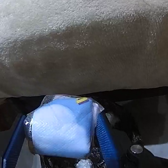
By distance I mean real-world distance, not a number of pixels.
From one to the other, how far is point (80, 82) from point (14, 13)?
10.8 centimetres

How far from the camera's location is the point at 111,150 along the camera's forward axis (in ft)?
0.274

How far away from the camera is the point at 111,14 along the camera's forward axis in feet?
0.357

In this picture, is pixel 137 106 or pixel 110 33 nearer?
pixel 110 33

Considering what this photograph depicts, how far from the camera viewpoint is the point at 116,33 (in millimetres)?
120

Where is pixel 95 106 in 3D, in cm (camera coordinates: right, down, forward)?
(0.9, 1.7, 12.6)

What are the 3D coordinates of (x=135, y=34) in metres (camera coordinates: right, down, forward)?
(0.040, -0.036, 0.120)

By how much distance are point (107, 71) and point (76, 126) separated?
7.9 centimetres

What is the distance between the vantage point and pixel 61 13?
0.380 feet

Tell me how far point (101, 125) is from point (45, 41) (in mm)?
77

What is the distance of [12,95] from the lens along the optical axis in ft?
0.860

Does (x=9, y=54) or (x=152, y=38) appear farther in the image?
(x=9, y=54)

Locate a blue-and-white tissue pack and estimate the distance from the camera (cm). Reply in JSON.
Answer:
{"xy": [61, 130], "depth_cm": 10.8}

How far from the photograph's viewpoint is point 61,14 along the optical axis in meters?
0.116

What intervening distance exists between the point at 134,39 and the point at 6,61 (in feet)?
0.389

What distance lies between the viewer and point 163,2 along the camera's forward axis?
3.79 inches

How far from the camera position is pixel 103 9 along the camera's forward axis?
108mm
